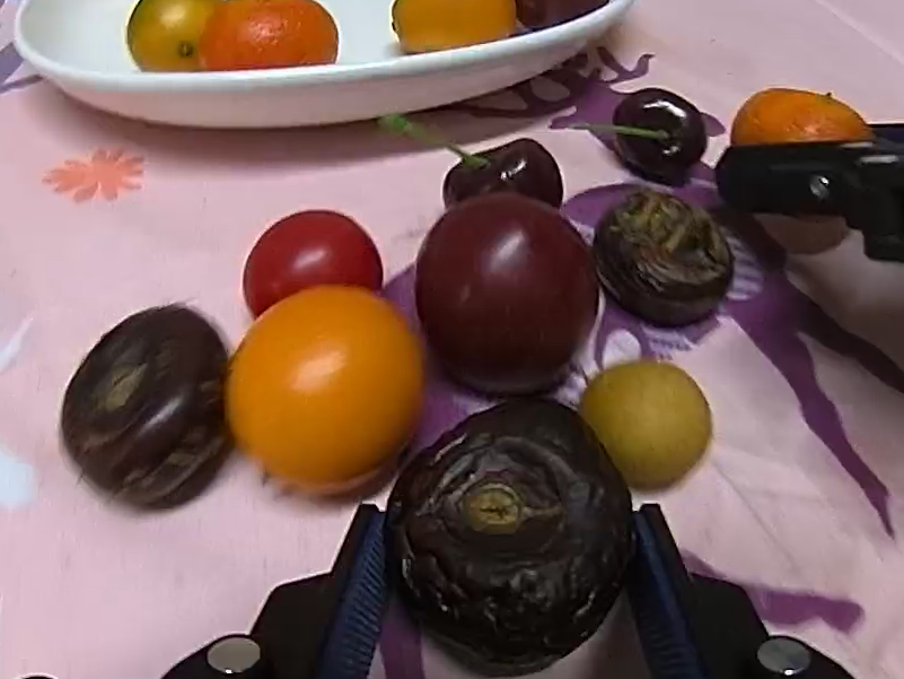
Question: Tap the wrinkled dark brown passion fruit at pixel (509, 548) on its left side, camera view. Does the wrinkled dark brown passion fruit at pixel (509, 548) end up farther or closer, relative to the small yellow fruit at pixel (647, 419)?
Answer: Closer

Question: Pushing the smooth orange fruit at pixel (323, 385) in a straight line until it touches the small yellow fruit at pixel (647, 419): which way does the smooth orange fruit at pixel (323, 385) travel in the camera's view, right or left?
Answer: Right

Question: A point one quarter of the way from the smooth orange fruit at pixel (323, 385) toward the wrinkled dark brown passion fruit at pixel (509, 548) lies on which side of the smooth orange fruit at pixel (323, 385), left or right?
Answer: Right

